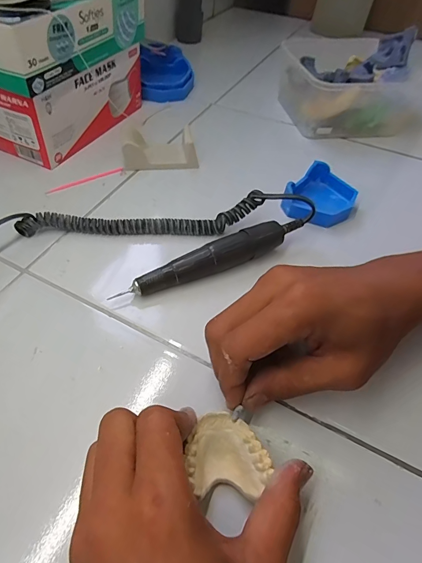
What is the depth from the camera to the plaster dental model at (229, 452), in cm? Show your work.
Edges: (204, 415), (204, 499)
Physical span across the view ≈ 5.2 cm
Apparent span = 499 - 415 = 84 px
Focal length ≈ 350 px
Distance from the camera = focal length × physical span / apparent span = 350 × 5.2 / 84 = 21.7 cm
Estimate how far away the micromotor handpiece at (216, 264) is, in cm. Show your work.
Edges: (109, 297), (304, 224)
Physical span across the view ≈ 18.7 cm
Apparent span = √((304 - 109)² + (297 - 224)²) = 208 px
Distance from the camera = focal length × physical span / apparent span = 350 × 18.7 / 208 = 31.5 cm
